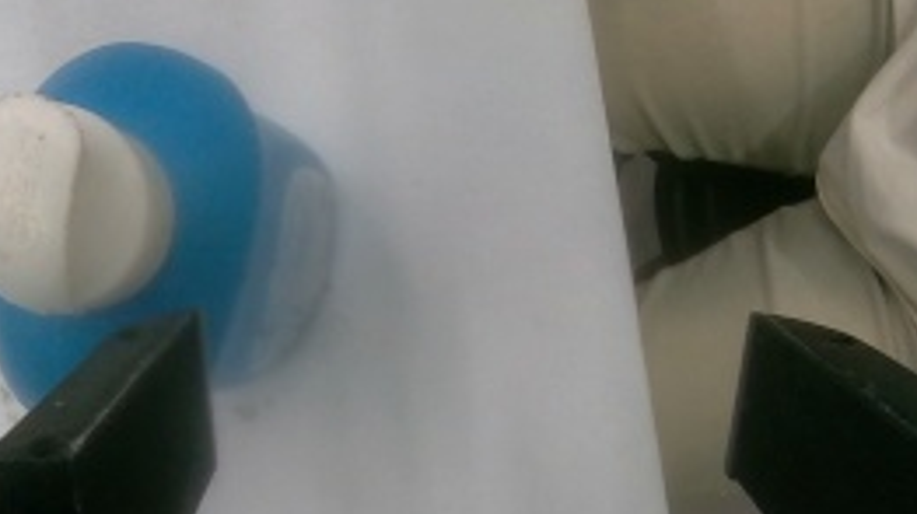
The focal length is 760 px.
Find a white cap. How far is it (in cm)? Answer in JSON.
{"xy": [57, 197], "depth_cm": 11.0}
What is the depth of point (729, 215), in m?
0.521
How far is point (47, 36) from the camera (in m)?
0.301
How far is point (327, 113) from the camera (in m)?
0.301
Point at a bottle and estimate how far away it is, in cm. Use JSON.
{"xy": [141, 201], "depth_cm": 11.7}
